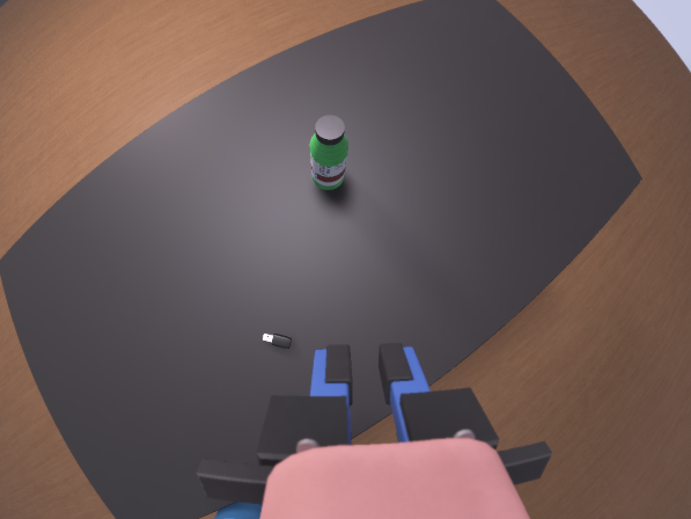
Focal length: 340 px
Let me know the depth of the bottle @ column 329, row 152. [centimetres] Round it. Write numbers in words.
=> thirty-five centimetres
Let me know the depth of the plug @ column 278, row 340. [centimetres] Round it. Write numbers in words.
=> forty centimetres
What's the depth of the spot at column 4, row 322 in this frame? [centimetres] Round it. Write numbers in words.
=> one hundred nineteen centimetres
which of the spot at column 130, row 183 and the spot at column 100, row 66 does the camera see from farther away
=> the spot at column 100, row 66
